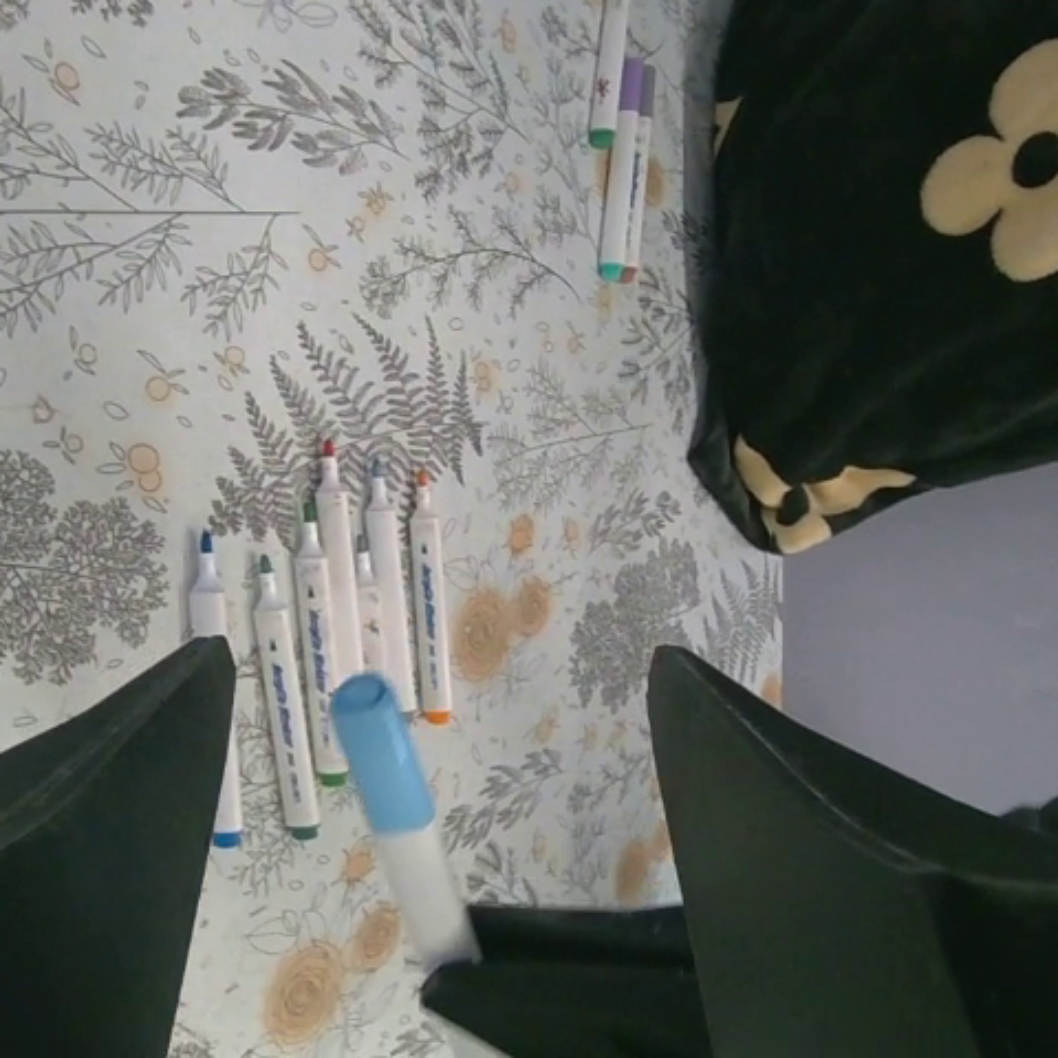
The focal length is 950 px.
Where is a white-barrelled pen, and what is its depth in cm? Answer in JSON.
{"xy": [270, 611], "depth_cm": 34.4}
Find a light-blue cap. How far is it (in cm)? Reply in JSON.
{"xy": [373, 732], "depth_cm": 16.4}
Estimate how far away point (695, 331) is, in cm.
60.0
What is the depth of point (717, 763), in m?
0.112
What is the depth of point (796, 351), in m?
0.551
